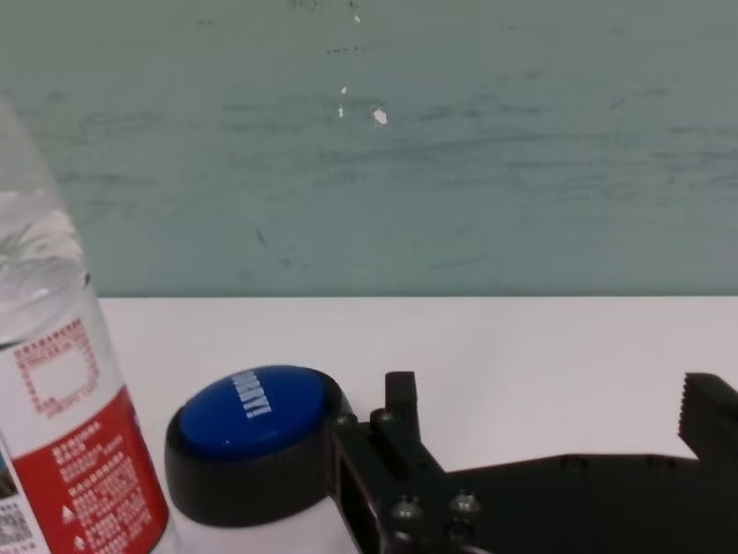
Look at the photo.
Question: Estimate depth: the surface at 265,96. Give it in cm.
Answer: 45.9 centimeters

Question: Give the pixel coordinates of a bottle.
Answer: 73,463

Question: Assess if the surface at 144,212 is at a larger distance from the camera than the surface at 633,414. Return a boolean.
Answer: true

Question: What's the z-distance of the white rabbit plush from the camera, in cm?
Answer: The camera can't see the white rabbit plush from here.

